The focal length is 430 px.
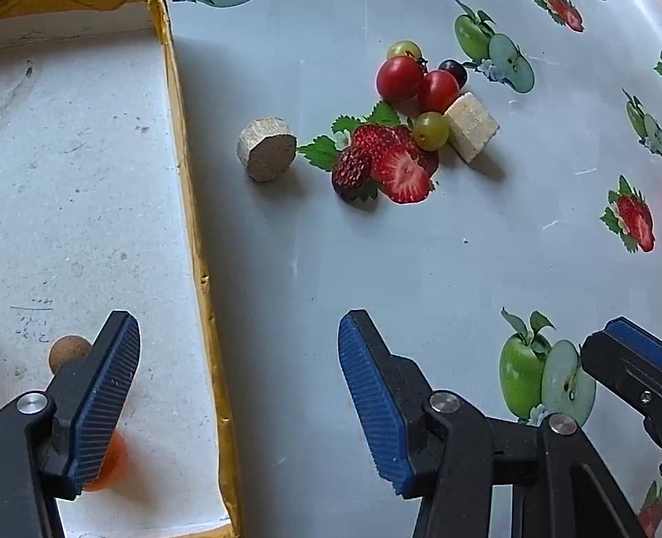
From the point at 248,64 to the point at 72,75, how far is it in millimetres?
111

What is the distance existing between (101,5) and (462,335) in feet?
0.95

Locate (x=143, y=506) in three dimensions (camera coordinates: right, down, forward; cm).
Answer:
(-7.4, 10.8, 15.3)

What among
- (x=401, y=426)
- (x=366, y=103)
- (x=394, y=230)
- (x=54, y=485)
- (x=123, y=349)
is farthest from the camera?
(x=366, y=103)

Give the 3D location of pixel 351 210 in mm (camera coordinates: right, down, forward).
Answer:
(12, -32, 234)

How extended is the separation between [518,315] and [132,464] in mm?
223

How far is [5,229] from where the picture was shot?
0.543 ft

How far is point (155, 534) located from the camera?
0.477 feet

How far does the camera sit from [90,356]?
0.09m

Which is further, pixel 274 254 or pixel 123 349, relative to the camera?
pixel 274 254

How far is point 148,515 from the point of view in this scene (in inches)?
6.01

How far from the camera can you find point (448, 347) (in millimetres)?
224

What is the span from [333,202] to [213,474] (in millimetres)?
151

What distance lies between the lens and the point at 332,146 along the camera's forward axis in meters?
0.24

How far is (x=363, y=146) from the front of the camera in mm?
251

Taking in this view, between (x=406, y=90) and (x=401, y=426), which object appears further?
(x=406, y=90)

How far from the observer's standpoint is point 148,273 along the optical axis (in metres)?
0.18

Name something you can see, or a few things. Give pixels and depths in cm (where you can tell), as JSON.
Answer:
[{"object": "yellow-rimmed tray", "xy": [98, 153], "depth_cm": 19.3}, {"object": "orange", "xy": [111, 460]}]
